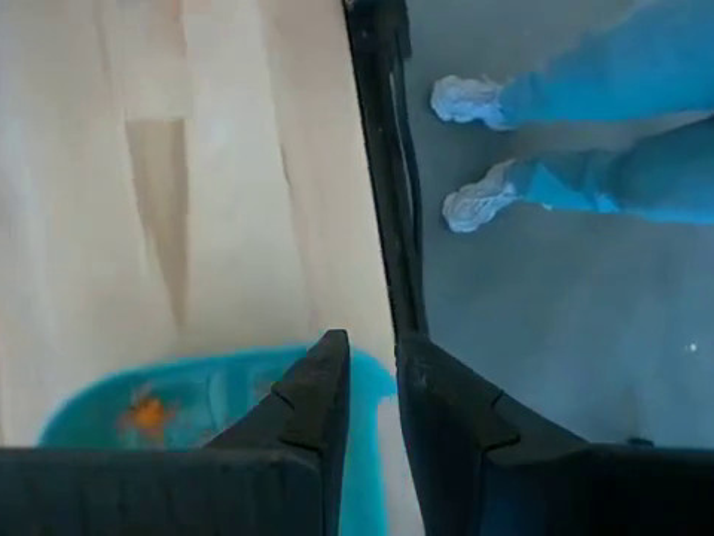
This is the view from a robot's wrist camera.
distance left right from fingers to the tiny orange spider trinket?
A) 4.3 inches to the left
B) 4.3 inches to the right
A) 4.3 inches to the left
Need the vertical delta between the gripper's pointing axis and the tiny orange spider trinket in tool coordinates.
A) 4.0 inches up
B) 4.0 inches down
B) 4.0 inches down
Along the approach direction, how far must the gripper still advance to reach the tiny orange spider trinket?
A) 6.5 inches
B) 4.5 inches
C) 9.4 inches
B) 4.5 inches
